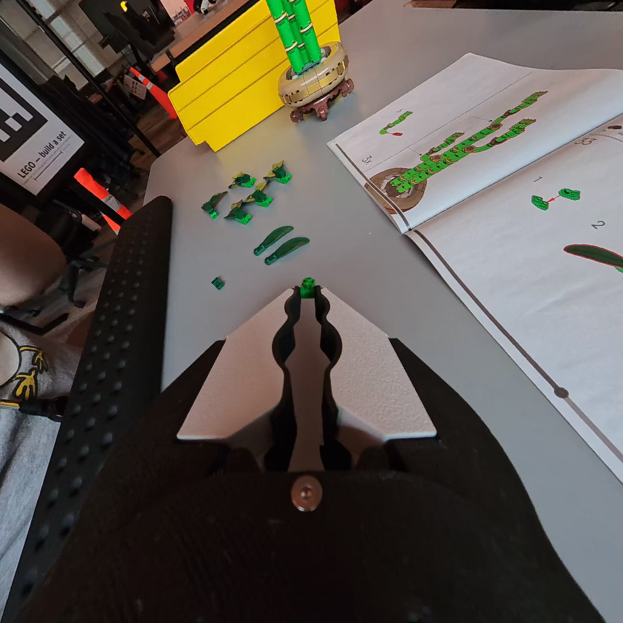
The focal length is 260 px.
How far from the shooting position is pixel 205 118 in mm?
433

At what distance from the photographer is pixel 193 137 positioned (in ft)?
1.474

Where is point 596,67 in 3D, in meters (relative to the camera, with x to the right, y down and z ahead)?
(0.224, -0.192, 0.206)

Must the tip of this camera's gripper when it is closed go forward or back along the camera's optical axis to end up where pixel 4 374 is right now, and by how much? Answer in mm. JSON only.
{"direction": "forward", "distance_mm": 98}

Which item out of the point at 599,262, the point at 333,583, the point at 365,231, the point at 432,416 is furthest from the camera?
the point at 365,231

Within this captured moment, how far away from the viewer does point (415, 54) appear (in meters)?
0.345

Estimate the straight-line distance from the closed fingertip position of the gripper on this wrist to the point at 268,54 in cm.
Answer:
44.9

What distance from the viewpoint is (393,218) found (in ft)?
0.686

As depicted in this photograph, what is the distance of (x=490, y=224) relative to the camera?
6.75 inches

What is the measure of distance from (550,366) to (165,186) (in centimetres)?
61.2

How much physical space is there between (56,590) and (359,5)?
14.565 ft

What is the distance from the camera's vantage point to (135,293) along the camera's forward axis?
293 millimetres

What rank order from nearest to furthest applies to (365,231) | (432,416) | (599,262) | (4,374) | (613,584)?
(432,416)
(613,584)
(599,262)
(365,231)
(4,374)

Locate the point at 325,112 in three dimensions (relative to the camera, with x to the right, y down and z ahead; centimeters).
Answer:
(1.9, -26.8, 35.1)

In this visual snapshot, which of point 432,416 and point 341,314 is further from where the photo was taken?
point 341,314

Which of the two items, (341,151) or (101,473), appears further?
(341,151)

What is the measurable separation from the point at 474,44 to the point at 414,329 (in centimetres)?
36.4

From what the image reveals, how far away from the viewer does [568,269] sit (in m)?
0.142

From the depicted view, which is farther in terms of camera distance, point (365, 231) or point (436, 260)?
point (365, 231)

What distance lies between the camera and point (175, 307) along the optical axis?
284mm

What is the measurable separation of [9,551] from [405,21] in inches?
31.46

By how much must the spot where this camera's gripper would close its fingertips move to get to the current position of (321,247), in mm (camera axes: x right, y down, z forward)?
(10, -45, 83)

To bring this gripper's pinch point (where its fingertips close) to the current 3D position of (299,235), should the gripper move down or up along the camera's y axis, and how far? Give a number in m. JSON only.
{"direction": "up", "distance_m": 0.062}

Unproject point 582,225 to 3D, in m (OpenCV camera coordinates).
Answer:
(0.155, -0.049, 0.149)

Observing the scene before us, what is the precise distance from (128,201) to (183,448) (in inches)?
153.24

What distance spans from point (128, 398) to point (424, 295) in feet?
0.777

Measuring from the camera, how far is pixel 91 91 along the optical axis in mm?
4736
